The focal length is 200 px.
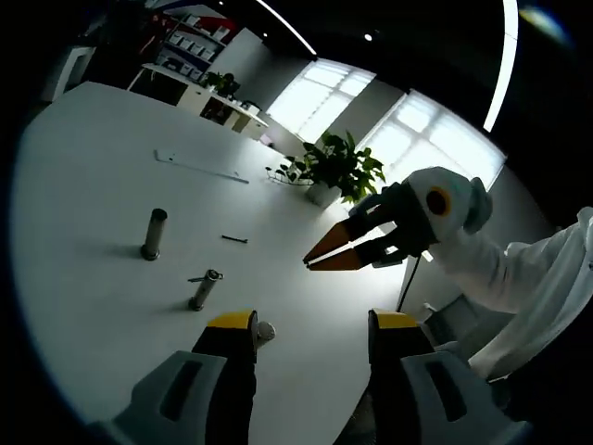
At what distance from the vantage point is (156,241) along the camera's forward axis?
171mm

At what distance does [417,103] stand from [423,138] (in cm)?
62.5

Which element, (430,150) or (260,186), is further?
(430,150)

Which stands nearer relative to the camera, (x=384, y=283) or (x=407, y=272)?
(x=384, y=283)

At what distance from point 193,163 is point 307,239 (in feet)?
1.198

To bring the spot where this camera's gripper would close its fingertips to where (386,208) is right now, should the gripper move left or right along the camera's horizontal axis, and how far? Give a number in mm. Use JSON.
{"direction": "right", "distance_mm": 77}

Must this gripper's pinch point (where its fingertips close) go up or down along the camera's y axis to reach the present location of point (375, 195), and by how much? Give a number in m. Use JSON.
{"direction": "up", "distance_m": 0.091}

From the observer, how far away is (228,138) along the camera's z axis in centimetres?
78.8

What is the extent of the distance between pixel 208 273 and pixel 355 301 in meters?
0.374

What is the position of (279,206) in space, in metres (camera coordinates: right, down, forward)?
(-0.088, -0.061, 0.581)

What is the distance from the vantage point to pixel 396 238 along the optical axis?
0.610 feet

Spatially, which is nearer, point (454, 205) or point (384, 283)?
point (454, 205)

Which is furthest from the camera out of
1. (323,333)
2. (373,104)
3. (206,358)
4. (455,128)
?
(373,104)

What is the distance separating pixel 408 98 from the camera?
2.208 meters

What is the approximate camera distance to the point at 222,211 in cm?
36.3

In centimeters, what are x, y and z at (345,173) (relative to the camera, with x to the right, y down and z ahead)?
(15.7, -22.8, 81.6)

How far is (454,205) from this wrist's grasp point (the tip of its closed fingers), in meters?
0.147

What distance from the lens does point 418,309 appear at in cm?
200.1

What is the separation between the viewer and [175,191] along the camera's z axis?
29.8 centimetres

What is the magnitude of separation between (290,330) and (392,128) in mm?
2869

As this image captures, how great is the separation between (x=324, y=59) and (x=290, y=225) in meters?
4.446

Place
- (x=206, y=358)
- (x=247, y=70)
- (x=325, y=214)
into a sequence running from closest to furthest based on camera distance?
(x=206, y=358)
(x=325, y=214)
(x=247, y=70)

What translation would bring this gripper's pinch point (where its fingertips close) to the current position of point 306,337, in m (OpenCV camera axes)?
(-0.007, 0.108, 0.145)

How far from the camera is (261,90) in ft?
12.775

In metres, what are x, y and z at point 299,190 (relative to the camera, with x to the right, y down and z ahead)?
(-0.041, -0.166, 0.891)

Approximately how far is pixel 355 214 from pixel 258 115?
4.528 m

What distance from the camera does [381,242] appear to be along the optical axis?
0.184 meters
